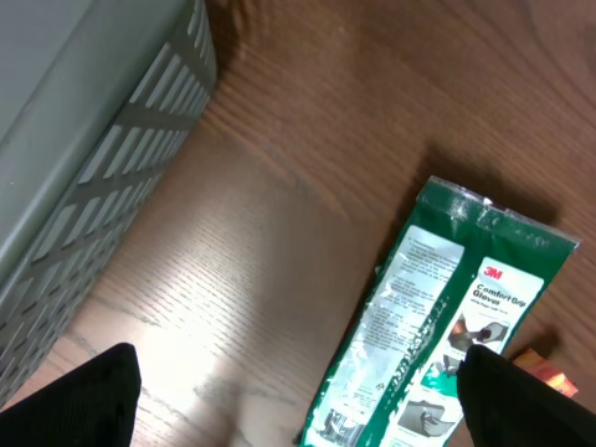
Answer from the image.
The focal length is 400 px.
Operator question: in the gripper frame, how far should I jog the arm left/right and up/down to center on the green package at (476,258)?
15.3 cm to the right / 10.5 cm down
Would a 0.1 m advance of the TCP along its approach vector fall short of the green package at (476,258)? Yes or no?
yes
